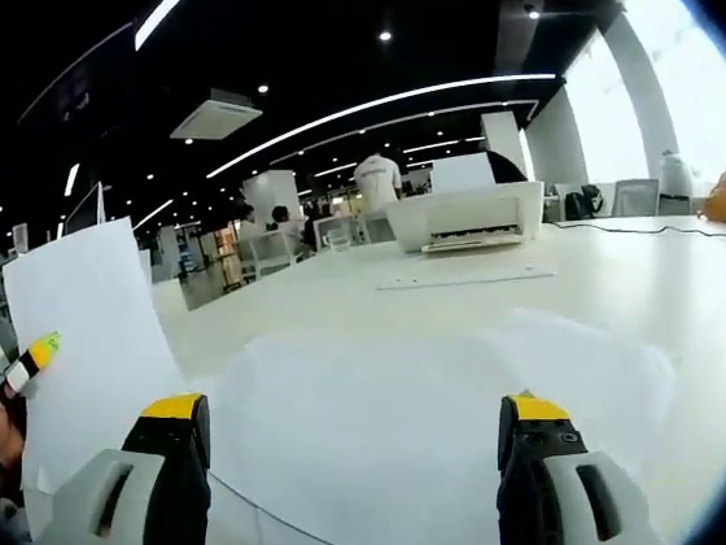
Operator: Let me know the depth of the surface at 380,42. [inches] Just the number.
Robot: 92
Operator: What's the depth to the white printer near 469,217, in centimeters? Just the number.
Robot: 67
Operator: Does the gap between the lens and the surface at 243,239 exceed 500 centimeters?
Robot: no
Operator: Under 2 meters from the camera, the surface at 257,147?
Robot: no
